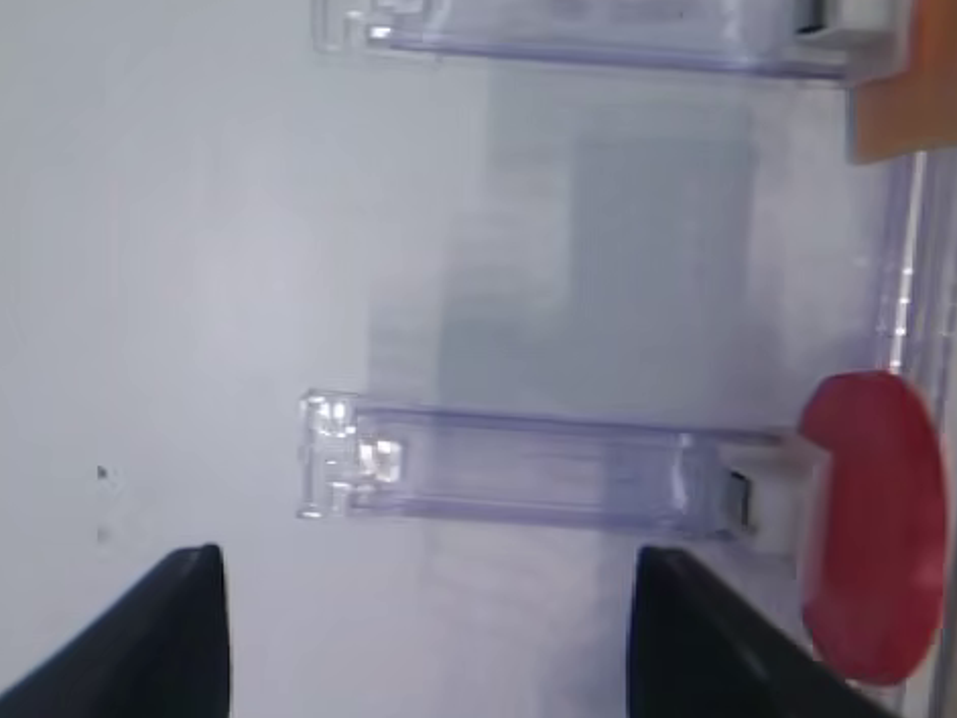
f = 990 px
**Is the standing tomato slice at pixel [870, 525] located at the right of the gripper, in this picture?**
yes

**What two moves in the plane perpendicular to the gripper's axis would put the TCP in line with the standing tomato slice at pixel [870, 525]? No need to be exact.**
It's 0.11 meters right and 0.06 meters down.

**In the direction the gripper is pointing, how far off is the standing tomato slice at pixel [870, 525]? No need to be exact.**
Roughly 0.11 meters ahead of the tips.

